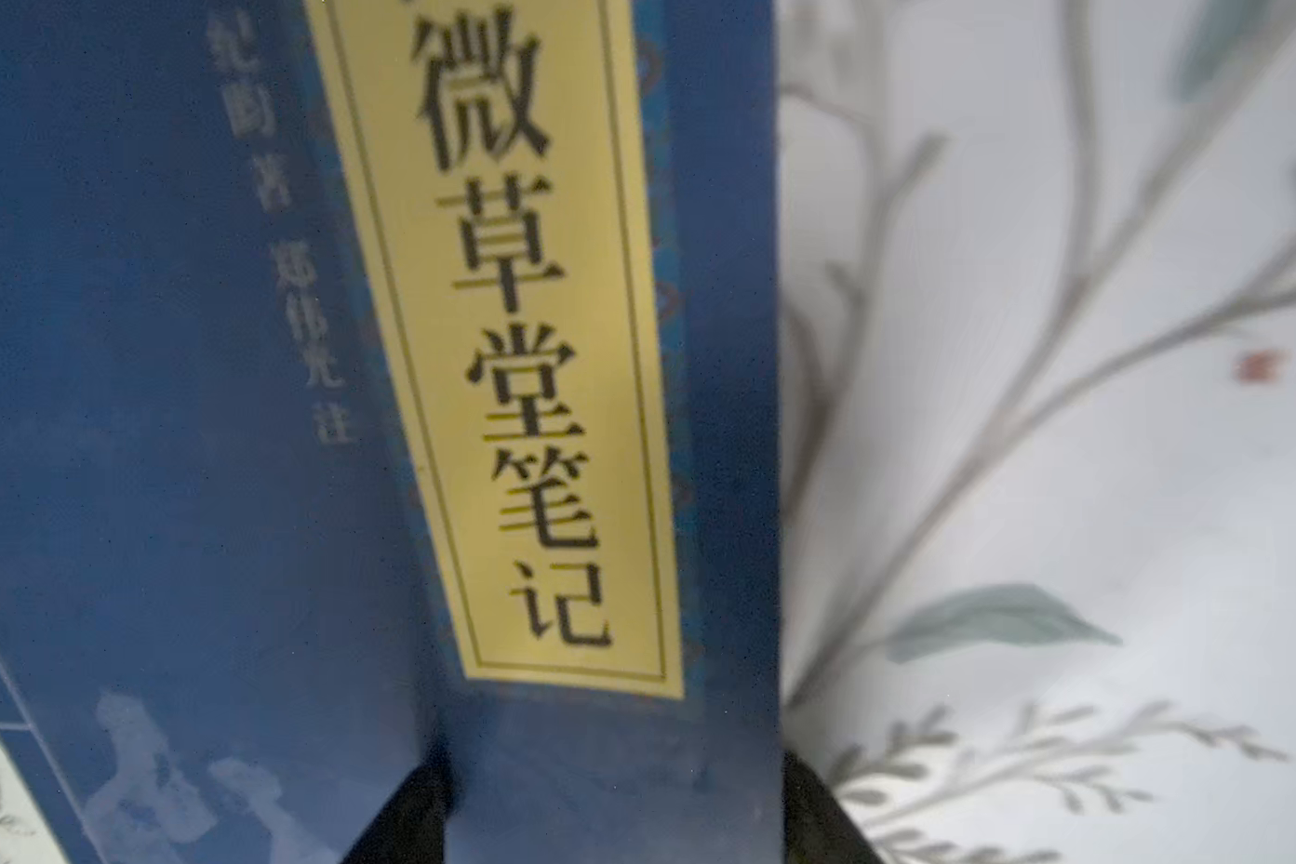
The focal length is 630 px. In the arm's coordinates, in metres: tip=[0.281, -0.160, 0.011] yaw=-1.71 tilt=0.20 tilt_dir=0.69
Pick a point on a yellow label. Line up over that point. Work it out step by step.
Yellow label: pixel (470, 15)
Going straight down, the gripper lands at: (624, 807)
Offset right in the picture: about -0.014 m
Offset up in the picture: about 0.096 m
Picture right, in the arm's axes = (cos(yaw), sin(yaw)) = (cos(-1.71), sin(-1.71)) = (-0.139, -0.990)
Picture up, in the arm's axes = (-sin(yaw), cos(yaw)) = (0.990, -0.139)
Move = offset right * picture right + offset up * picture up = -0.014 * (-0.139, -0.990) + 0.096 * (0.990, -0.139) = (0.097, 0.001) m
New position = tip + move = (0.281, -0.160) + (0.097, 0.001) = (0.378, -0.159) m
Length of the move = sqrt(0.097^2 + 0.001^2) = 0.097 m
Already lined up (within 0.02 m)? 0.097 >= 0.02, so no
